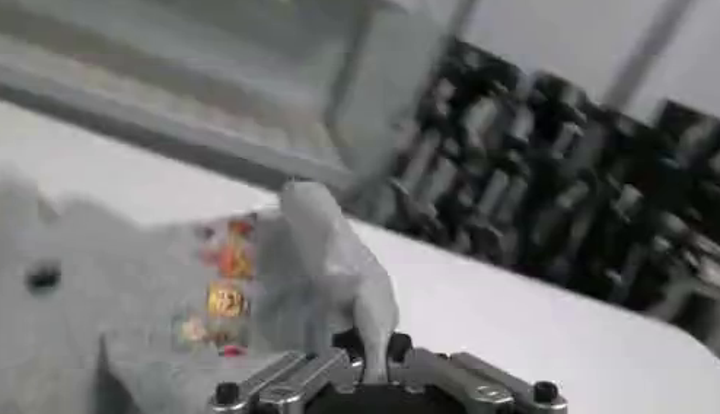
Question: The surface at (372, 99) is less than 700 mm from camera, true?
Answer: Nope

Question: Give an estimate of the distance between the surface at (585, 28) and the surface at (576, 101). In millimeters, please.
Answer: 579 mm

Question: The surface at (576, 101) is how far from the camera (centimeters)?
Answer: 126.1 cm

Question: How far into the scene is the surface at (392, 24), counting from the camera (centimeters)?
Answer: 112.1 cm

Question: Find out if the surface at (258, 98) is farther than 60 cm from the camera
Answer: Yep

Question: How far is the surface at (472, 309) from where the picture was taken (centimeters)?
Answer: 53.8 cm

